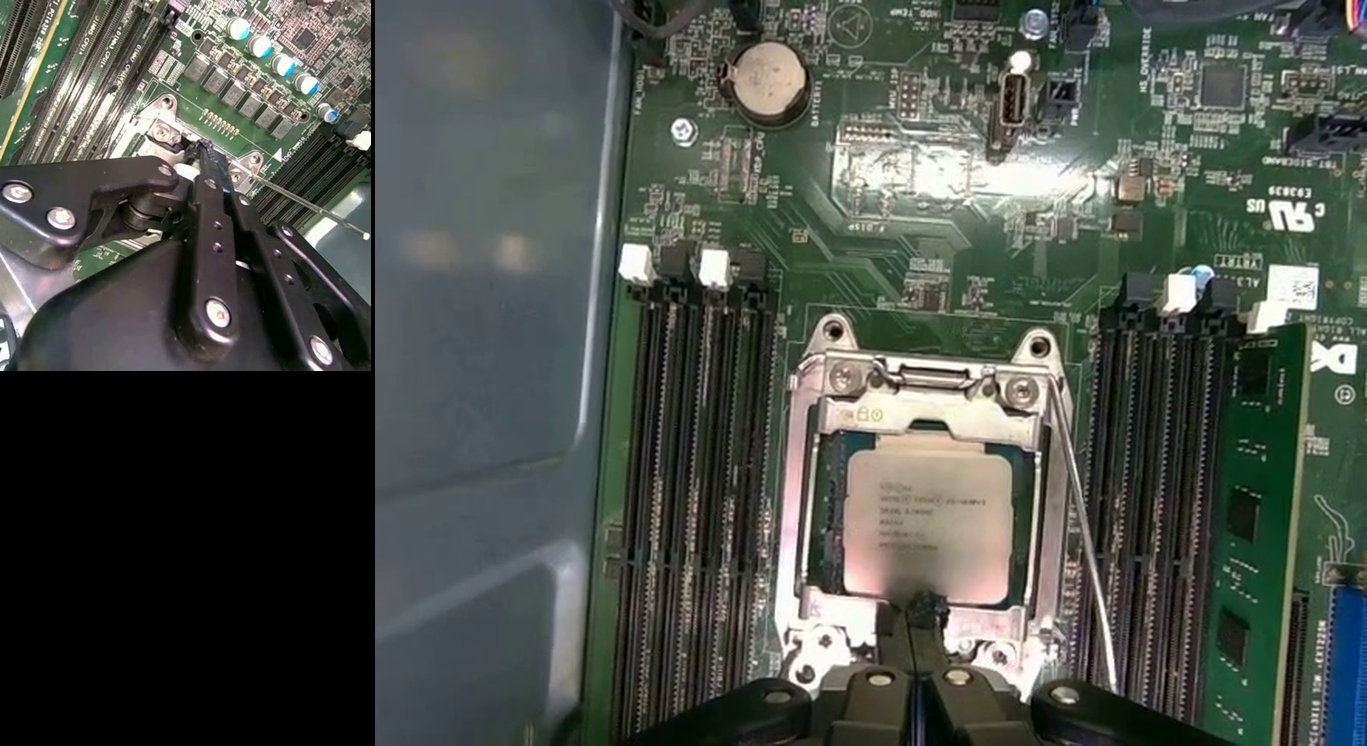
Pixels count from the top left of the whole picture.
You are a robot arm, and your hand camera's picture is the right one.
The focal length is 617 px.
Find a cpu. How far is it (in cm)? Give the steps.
Pixel: (930, 514)
Endpoints: (842, 512), (1013, 524)
Size in the image = sqrt((1013 - 842)^2 + (524 - 512)^2) = 171 px
Real size ≈ 4.4 cm
Distance = focal length * real size / size in the image = 617 * 4.4 / 171 = 15.9 cm
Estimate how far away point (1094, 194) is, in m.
0.168
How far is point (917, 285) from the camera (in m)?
0.170
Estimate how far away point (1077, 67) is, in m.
0.168
